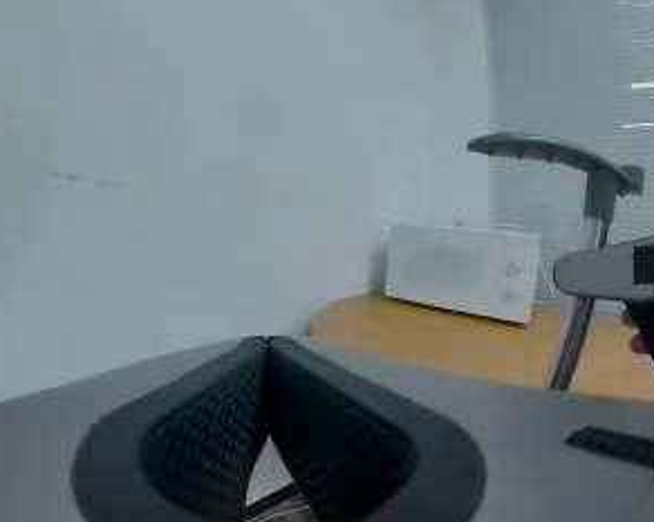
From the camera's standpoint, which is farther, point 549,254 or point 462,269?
point 549,254

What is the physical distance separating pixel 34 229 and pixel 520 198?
4.913 ft

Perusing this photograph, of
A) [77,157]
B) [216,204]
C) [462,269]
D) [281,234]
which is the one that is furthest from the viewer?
[462,269]

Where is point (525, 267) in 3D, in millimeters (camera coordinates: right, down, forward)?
(549, 36, 909)

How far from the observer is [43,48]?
37.6cm

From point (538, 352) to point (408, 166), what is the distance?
83.0 cm

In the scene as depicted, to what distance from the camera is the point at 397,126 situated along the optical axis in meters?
1.223

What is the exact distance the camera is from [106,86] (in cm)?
48.0

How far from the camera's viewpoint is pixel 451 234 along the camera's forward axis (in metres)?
1.011

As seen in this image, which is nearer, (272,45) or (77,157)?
(77,157)

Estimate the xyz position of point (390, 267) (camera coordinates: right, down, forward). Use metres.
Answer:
(0.211, 0.025, 1.140)

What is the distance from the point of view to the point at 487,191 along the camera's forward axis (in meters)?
1.310

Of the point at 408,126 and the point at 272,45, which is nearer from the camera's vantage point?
the point at 272,45

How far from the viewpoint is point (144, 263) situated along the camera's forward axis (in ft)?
2.019

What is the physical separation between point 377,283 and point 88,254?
3.197 ft

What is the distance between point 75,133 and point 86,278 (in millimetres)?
269

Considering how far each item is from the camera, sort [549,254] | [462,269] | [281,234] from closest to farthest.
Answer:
[281,234] → [462,269] → [549,254]

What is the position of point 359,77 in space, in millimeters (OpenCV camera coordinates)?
(124, -603, 1017)

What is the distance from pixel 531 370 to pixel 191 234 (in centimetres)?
76.9

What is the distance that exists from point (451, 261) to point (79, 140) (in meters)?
1.002

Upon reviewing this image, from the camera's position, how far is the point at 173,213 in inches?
25.27

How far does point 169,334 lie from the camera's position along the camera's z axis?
690 millimetres

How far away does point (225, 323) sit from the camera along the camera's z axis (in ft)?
2.609
